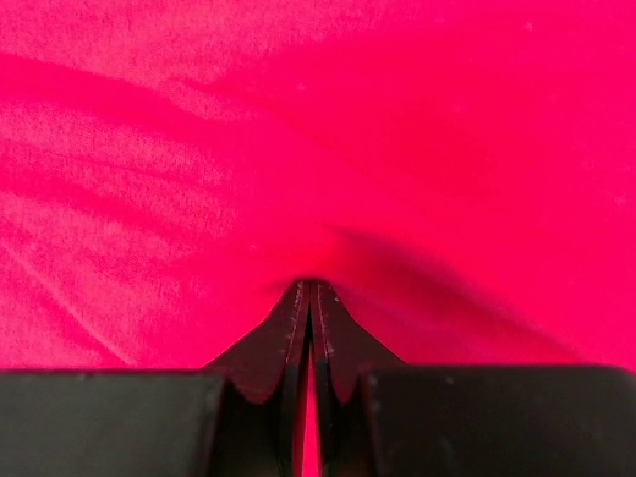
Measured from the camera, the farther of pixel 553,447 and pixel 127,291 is pixel 127,291.
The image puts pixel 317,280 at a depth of 14.9 centimeters.
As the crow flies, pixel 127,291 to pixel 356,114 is 9.0 centimeters.
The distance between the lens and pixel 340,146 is 14.2 centimeters.
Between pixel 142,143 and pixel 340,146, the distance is 5.9 centimeters.
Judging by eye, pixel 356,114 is 13.9 centimeters from the camera.
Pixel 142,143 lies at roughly 14.2 centimeters from the camera.
